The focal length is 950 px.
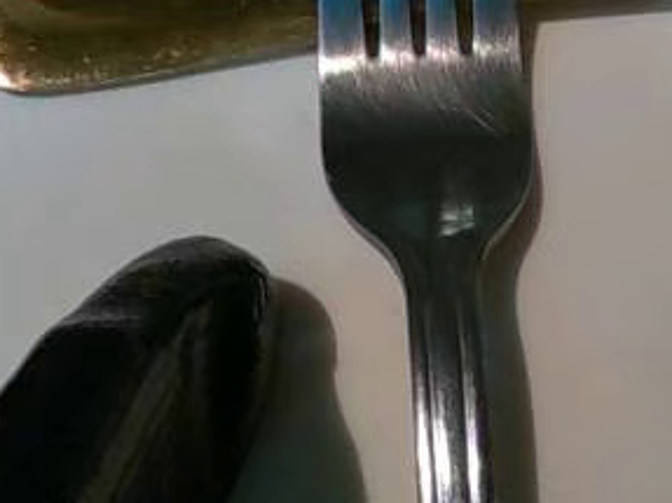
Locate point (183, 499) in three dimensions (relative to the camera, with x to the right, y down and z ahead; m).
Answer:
(-0.012, 0.021, 0.084)

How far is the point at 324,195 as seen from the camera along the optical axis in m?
0.114

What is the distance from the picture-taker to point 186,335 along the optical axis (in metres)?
0.082

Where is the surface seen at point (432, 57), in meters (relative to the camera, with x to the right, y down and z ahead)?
(0.011, -0.023, 0.109)

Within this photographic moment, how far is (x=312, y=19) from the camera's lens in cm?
11.8

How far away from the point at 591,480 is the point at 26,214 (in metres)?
0.072

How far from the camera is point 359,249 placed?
0.110 meters

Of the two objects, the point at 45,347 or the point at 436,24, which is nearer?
the point at 45,347

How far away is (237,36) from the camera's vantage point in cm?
12.0

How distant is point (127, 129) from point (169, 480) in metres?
0.054

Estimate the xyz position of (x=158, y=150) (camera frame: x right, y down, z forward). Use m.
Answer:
(-0.021, -0.012, 0.119)

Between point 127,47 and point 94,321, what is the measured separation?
5.1cm

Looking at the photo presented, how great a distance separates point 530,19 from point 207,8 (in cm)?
4.0

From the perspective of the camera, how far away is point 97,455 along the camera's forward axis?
69mm

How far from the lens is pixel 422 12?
0.372 feet

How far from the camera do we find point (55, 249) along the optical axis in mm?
116

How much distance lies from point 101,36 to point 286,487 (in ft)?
0.198

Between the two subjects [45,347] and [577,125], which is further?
[577,125]

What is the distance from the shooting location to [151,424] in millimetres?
76

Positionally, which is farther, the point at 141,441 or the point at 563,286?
the point at 563,286
